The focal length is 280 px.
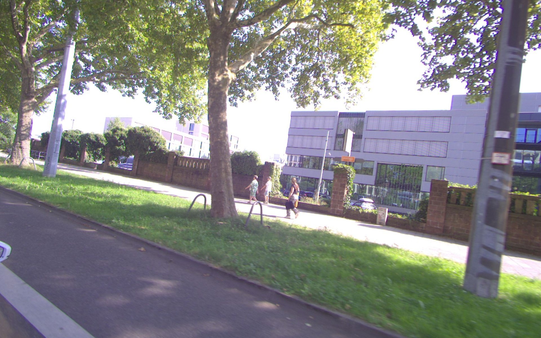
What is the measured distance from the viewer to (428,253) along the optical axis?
807 cm

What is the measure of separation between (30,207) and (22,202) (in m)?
0.85

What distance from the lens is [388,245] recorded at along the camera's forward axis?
821 cm

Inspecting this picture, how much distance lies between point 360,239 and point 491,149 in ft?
14.9

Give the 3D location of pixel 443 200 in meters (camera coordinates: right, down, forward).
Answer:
(7.92, 1.06, 12.84)

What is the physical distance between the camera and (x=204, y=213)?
8078mm

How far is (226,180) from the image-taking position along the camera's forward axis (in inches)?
316

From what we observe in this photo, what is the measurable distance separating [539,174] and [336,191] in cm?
4104

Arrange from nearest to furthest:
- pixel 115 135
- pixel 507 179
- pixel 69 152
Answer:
pixel 507 179, pixel 115 135, pixel 69 152

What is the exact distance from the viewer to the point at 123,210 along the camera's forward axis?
23.0 ft

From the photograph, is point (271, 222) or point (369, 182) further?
point (369, 182)

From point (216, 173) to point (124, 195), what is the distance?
194 inches

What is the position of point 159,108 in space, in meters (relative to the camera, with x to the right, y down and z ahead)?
(-9.03, -5.28, 22.38)

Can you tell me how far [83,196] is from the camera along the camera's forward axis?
8467 mm

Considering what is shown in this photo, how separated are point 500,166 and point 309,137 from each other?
49930 mm

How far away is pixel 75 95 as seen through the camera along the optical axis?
2551 cm

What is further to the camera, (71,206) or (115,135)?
(115,135)

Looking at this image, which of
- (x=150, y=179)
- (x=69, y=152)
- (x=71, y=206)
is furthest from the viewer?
(x=69, y=152)

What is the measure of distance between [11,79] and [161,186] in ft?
44.8

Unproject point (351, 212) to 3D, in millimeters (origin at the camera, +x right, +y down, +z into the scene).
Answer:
(4281, 1828, 14848)

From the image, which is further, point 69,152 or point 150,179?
point 69,152

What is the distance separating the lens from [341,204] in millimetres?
15237

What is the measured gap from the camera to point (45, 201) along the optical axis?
23.5 feet
